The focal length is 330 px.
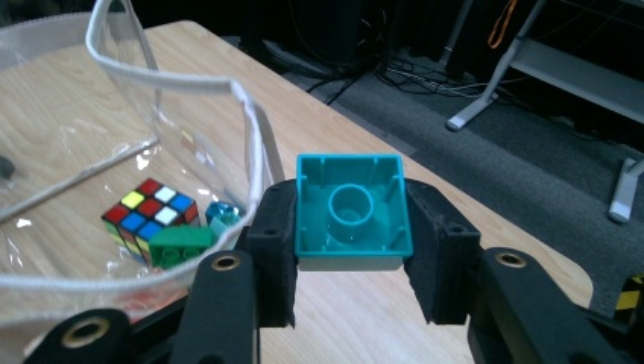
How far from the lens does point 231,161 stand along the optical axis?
419 mm

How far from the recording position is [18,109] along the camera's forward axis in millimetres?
431

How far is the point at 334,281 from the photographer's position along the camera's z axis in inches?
12.98

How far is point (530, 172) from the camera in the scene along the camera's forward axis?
59.55 inches

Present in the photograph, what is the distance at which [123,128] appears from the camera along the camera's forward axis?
0.435m

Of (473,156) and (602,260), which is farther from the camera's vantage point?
(473,156)

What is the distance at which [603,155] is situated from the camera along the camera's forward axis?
167.8cm

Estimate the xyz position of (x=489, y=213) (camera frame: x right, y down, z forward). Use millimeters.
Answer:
(216, 38, 420)

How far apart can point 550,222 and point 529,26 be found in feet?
2.996

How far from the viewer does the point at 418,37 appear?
6.824 ft

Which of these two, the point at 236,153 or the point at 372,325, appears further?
the point at 236,153

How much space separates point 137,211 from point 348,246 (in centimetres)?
25.4

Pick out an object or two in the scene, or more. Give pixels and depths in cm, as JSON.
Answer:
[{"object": "teal brick", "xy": [350, 211], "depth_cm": 10.9}, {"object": "cube", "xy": [148, 214], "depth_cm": 28.6}]

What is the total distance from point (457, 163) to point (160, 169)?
1.367 metres

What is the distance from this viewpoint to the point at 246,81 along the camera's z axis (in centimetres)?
54.9

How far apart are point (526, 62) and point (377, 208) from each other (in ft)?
6.283

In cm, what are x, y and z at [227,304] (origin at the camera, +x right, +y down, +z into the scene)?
(-1.6, 2.1, 5.7)

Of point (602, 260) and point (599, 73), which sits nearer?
point (602, 260)
